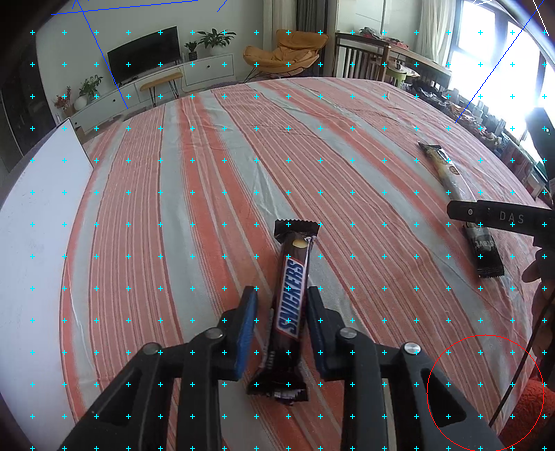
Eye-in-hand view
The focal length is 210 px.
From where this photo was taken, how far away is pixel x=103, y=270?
The distance between the lens and pixel x=103, y=270 is 13.4 cm.
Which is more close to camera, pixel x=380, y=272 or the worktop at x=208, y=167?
Comparing how far pixel x=380, y=272 and the worktop at x=208, y=167 are from the camera, the nearer is pixel x=380, y=272.
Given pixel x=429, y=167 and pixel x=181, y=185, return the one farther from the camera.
In terms of distance to the camera, between pixel x=429, y=167 and pixel x=181, y=185 the larger belongs to pixel x=429, y=167.
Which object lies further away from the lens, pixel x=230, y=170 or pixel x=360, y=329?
Between pixel x=230, y=170 and pixel x=360, y=329, the one lying at greater depth is pixel x=230, y=170.
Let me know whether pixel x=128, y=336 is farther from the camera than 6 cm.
Yes
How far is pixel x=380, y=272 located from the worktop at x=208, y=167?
Measured point to point, pixel x=380, y=272 and the worktop at x=208, y=167 are 18.6 cm apart.
